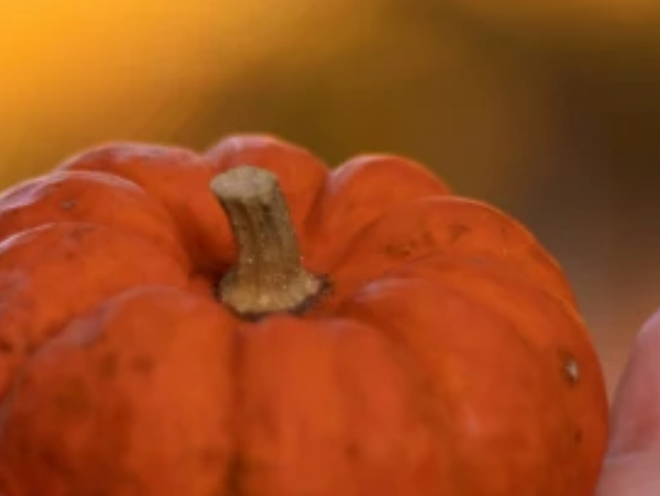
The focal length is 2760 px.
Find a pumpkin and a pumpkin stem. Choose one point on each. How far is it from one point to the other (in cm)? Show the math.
Pumpkin: pixel (267, 392), depth ~ 30.4 cm
Pumpkin stem: pixel (262, 248), depth ~ 32.3 cm
Difference in the image plane ~ 1.6 cm
Depth difference = 32.3 - 30.4 = 1.9 cm
Distance = sqrt(difference in the image plane**2 + depth difference**2) = sqrt(1.6**2 + 1.9**2) = 2.5 cm
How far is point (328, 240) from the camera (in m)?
0.343
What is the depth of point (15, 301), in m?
0.319
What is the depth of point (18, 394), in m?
0.311
